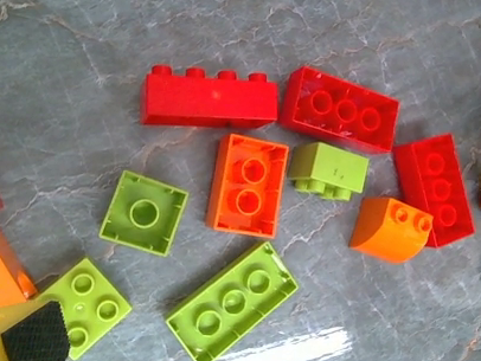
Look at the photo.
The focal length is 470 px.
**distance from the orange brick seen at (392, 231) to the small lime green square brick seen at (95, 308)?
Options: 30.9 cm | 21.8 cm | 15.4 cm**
15.4 cm

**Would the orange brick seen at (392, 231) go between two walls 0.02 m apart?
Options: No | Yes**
No

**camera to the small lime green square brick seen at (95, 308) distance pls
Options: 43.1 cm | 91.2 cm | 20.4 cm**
20.4 cm

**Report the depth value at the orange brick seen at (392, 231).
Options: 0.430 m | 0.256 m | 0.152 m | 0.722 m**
0.256 m

